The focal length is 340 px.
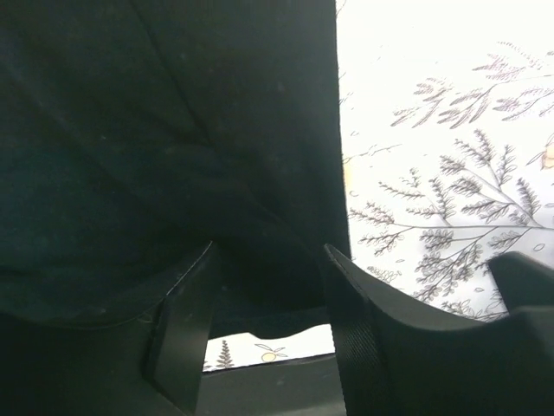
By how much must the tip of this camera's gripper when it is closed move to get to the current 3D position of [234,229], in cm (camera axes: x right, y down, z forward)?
(-1.5, -1.0, 0.7)

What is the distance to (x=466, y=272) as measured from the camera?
0.194 m

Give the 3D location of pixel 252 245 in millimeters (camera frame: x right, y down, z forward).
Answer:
(-8, 16, 160)

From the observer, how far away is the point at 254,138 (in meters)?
0.145

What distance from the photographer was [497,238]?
7.33 inches

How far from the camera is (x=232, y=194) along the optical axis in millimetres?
153

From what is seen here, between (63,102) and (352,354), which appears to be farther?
(63,102)

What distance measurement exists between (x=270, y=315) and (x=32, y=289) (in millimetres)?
115

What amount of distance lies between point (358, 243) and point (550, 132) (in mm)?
107

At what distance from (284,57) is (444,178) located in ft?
0.325

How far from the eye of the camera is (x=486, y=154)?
164 millimetres

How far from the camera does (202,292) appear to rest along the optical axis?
0.387 feet

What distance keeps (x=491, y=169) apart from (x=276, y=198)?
4.30 inches

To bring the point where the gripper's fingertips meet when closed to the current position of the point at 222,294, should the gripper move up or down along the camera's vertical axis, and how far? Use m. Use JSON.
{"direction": "down", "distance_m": 0.024}

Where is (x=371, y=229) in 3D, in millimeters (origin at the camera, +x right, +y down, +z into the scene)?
(53, 9, 176)

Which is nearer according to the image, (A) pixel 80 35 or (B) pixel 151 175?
(A) pixel 80 35

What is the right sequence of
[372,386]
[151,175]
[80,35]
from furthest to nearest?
1. [151,175]
2. [80,35]
3. [372,386]

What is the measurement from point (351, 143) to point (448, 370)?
0.122 meters

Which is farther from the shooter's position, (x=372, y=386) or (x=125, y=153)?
(x=125, y=153)

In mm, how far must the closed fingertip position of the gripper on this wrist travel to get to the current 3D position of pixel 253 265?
20

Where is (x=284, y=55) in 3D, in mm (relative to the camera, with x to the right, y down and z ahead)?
(6, -61, 132)

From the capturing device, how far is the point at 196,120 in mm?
140

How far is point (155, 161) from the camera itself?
14.3 cm

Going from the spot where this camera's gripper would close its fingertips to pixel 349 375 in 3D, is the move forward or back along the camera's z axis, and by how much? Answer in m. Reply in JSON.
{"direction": "back", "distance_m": 0.054}

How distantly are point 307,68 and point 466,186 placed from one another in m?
0.102

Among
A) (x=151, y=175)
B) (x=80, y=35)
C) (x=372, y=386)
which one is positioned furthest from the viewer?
(x=151, y=175)

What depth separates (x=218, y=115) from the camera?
5.50 inches
